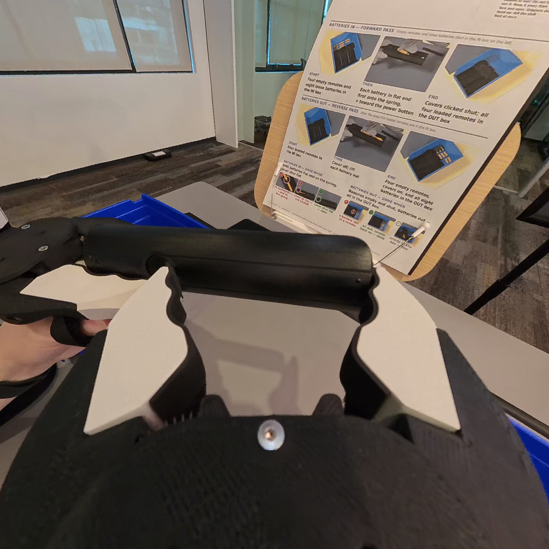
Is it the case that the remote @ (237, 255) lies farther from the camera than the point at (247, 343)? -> Nope.
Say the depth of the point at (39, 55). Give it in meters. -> About 1.807 m.
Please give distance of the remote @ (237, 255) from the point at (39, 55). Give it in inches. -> About 118.5 in.
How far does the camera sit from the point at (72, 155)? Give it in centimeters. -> About 218.1 cm.
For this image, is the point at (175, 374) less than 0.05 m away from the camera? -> Nope.
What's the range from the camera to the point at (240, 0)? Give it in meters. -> About 2.438 m.
